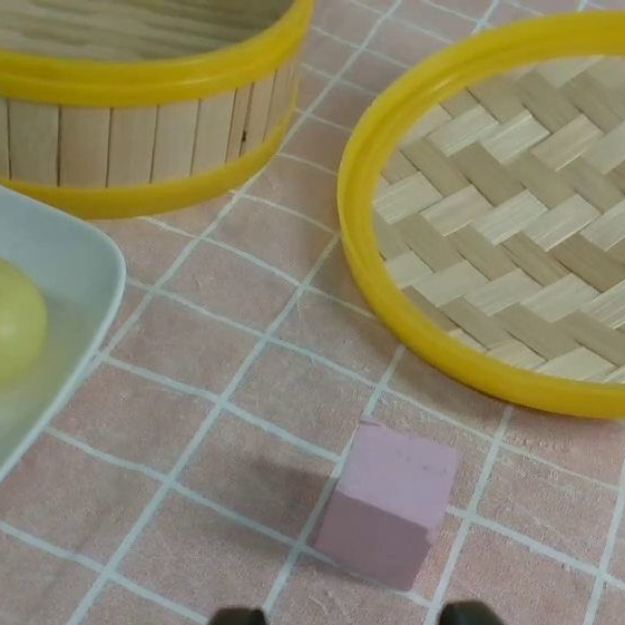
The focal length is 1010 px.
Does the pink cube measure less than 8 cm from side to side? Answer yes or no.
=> yes
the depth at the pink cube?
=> Around 30.4 cm.
